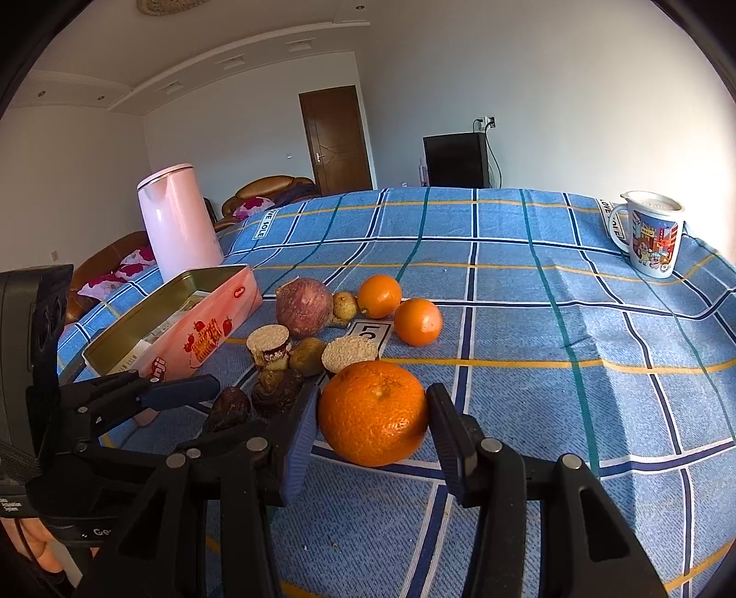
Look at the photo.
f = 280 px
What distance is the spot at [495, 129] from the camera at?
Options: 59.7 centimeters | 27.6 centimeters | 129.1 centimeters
129.1 centimeters
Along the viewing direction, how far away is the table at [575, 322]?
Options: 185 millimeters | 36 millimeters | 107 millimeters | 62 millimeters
185 millimeters
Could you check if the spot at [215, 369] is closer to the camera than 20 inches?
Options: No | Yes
Yes
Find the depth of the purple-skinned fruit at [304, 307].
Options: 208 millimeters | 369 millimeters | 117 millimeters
208 millimeters
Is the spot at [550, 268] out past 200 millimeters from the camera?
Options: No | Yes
Yes
